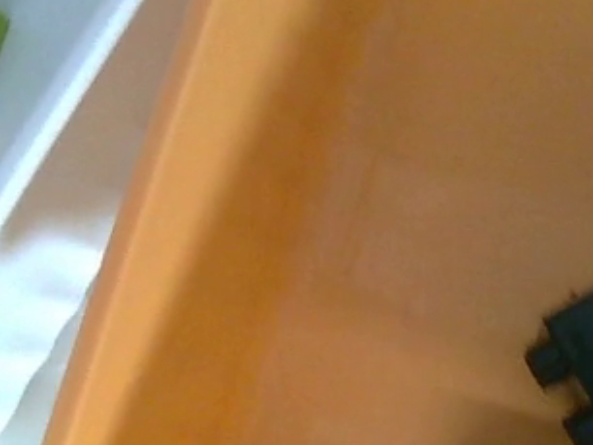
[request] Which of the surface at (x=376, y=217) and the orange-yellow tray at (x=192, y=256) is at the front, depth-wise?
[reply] orange-yellow tray at (x=192, y=256)
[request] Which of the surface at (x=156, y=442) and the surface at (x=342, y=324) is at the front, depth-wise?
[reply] surface at (x=156, y=442)
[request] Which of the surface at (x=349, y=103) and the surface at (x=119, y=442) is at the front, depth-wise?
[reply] surface at (x=119, y=442)
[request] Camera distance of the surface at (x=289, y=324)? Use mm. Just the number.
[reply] 190
